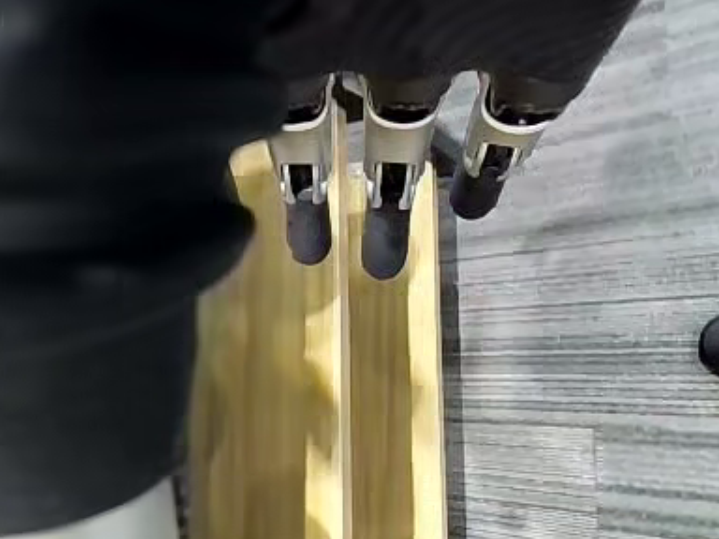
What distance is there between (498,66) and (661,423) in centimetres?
54.5

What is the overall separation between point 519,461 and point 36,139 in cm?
62.2

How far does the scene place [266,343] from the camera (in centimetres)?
42.9

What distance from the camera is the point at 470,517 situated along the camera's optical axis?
615 millimetres

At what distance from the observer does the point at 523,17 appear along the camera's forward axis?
0.07 m

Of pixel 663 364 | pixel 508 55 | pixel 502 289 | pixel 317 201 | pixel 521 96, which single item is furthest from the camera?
pixel 502 289

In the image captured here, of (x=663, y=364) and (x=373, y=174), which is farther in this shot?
(x=663, y=364)

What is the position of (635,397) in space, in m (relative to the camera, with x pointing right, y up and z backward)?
(0.264, -0.124, -0.541)

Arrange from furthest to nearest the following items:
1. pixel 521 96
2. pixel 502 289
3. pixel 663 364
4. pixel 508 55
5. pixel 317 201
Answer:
pixel 502 289, pixel 663 364, pixel 317 201, pixel 521 96, pixel 508 55

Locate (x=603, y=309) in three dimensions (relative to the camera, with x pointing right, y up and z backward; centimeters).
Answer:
(24.2, -4.1, -56.4)

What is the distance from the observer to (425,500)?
0.55 m

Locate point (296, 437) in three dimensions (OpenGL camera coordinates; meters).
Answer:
(-0.047, -0.125, -0.413)

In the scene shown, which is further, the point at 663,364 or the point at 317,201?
the point at 663,364

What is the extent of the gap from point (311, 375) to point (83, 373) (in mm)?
371

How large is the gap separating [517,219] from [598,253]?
9.1cm

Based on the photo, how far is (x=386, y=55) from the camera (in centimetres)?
7.6

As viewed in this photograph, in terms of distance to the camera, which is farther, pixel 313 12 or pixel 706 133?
pixel 706 133

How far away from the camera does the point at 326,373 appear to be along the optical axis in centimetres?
41.3

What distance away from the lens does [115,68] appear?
0.04 meters

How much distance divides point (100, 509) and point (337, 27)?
0.194ft

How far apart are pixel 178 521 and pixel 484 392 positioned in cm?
58.1

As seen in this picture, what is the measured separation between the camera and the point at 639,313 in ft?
1.79

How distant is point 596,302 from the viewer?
1.863ft
